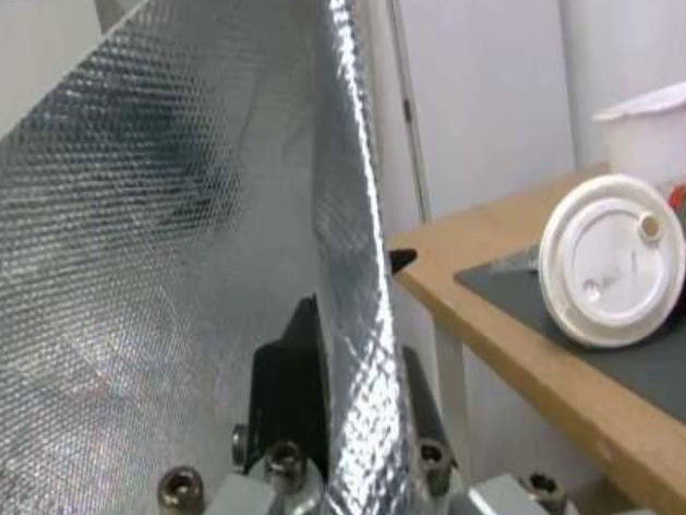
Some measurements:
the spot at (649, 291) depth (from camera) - 0.36m.
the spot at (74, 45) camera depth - 2.63m.
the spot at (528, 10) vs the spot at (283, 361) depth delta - 1.23m.
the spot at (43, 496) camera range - 0.14m.
